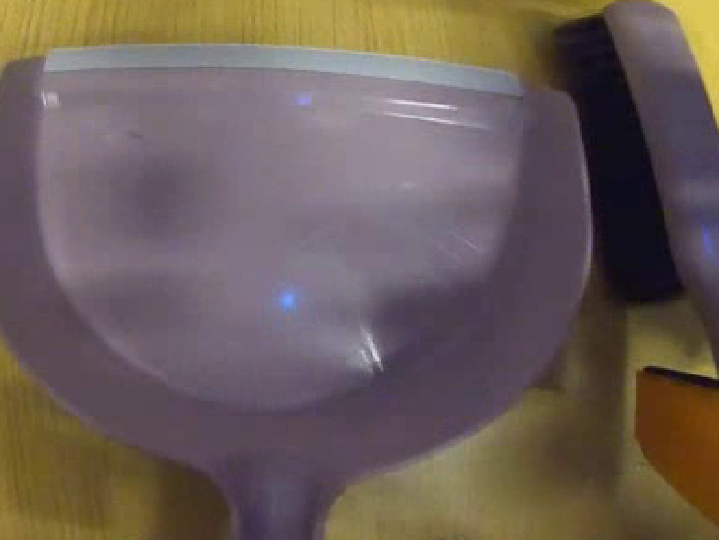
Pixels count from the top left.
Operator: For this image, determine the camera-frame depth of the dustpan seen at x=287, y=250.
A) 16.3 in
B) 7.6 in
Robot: B
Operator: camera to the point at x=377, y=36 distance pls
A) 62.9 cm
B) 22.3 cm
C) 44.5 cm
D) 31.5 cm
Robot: B
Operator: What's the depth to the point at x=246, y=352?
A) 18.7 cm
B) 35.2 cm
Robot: A
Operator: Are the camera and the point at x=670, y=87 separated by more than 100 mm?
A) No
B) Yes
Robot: B
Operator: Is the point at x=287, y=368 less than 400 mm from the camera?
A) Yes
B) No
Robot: A
